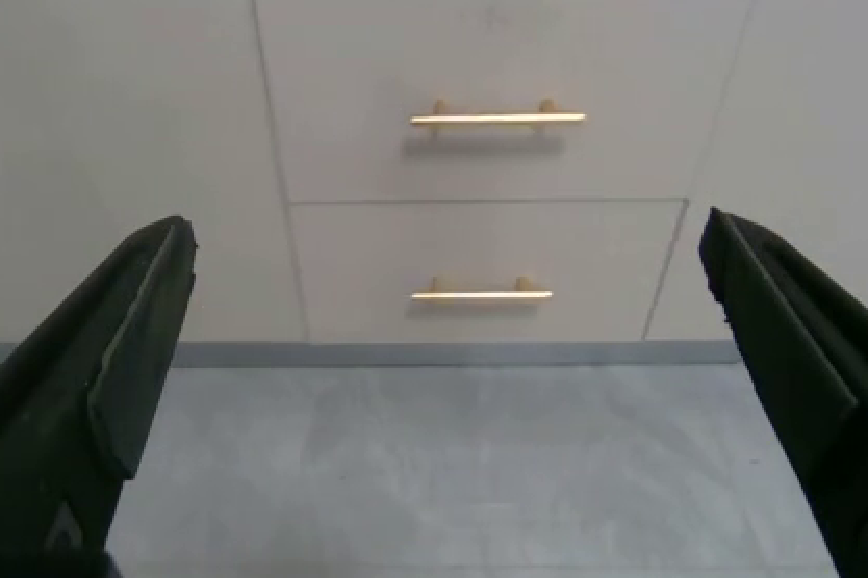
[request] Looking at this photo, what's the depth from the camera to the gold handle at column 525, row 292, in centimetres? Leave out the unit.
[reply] 83.9
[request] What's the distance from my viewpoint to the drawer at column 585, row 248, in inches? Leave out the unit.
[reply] 31.6
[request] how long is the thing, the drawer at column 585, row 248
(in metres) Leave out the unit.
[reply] 0.436
